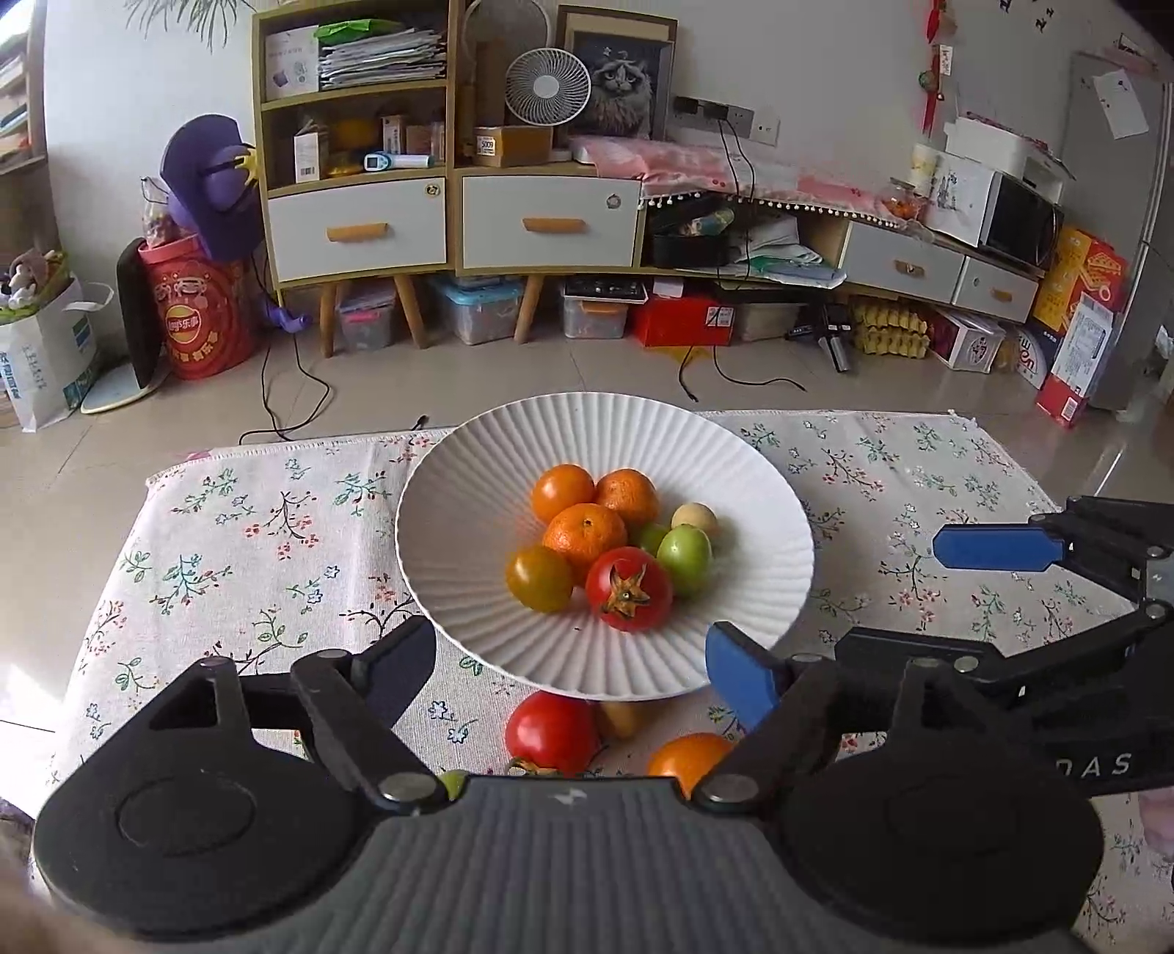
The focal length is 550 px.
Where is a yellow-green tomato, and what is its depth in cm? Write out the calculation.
Position in the image: (540, 581)
Edge pixels: (506, 567), (572, 589)
Size in pixels = sqrt((572 - 506)^2 + (589 - 567)^2) = 70 px
Actual size: about 3.2 cm
Depth = focal length * actual size / size in pixels = 550 * 3.2 / 70 = 25.1 cm
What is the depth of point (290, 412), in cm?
96.1
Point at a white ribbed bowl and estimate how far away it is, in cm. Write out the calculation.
Position in the image: (462, 518)
Edge pixels: (397, 514), (811, 578)
Size in pixels = sqrt((811 - 397)^2 + (578 - 514)^2) = 419 px
Actual size: about 20.4 cm
Depth = focal length * actual size / size in pixels = 550 * 20.4 / 419 = 26.8 cm
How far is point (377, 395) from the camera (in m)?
1.027
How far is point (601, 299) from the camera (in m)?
1.150
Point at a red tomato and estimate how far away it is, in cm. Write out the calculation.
Position in the image: (629, 591)
Edge pixels: (598, 558), (661, 622)
Size in pixels = sqrt((661 - 598)^2 + (622 - 558)^2) = 90 px
Actual size: about 3.9 cm
Depth = focal length * actual size / size in pixels = 550 * 3.9 / 90 = 23.8 cm
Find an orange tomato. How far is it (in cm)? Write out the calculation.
Position in the image: (564, 485)
Edge pixels: (531, 505), (590, 475)
Size in pixels = sqrt((590 - 531)^2 + (505 - 475)^2) = 66 px
Actual size: about 3.5 cm
Depth = focal length * actual size / size in pixels = 550 * 3.5 / 66 = 29.2 cm
